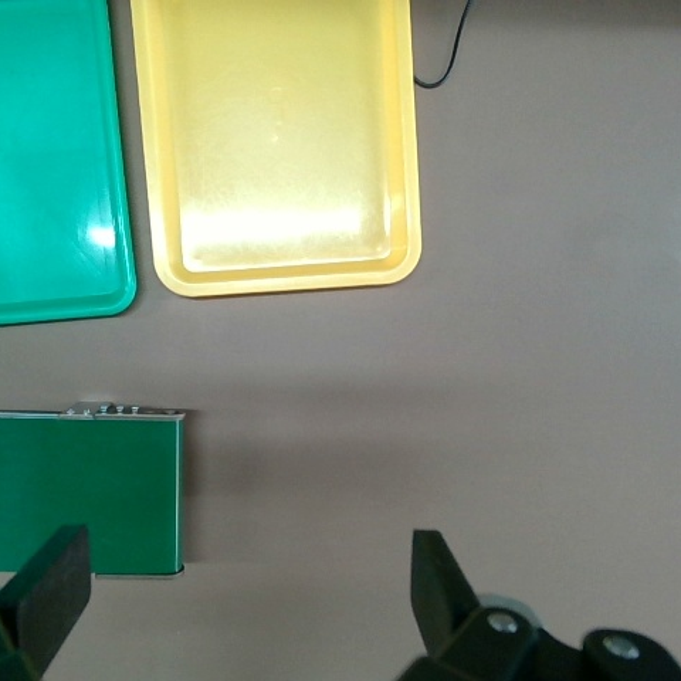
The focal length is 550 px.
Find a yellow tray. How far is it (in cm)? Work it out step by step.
Position in the image: (277, 102)
Edges: (145, 149), (414, 135)
Size in pixels = √((414 − 145)² + (149 − 135)²) = 269 px
Actual size ≈ 26.3 cm
Distance from the camera = focal length × actual size ÷ size in pixels = 550 × 26.3 ÷ 269 = 53.8 cm
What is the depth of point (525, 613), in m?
0.609
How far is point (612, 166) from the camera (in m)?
0.570
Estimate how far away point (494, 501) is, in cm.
59.7
